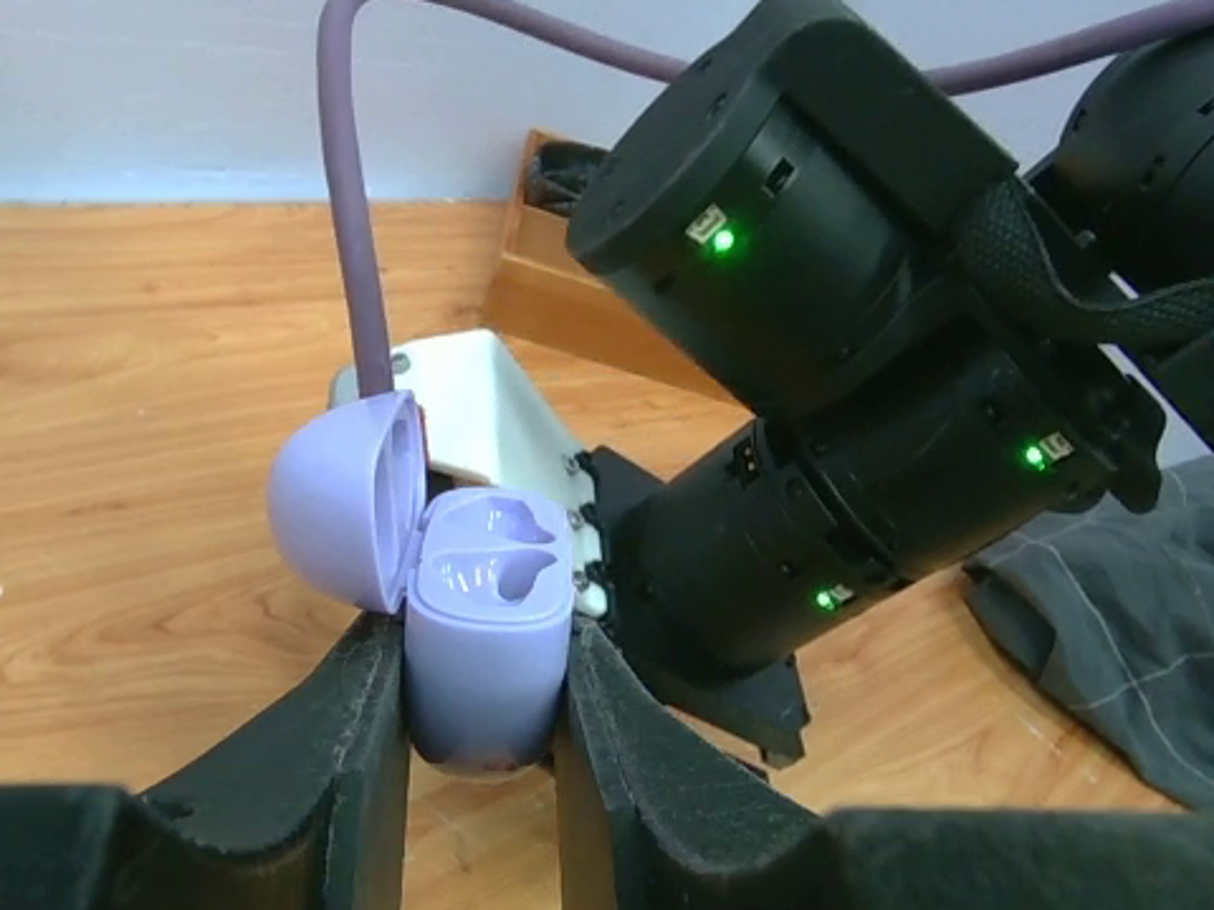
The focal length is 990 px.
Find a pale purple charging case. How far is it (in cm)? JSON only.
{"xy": [481, 562], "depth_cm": 12.1}
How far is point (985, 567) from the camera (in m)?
0.516
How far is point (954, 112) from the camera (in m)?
0.177
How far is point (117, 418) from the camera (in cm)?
44.6
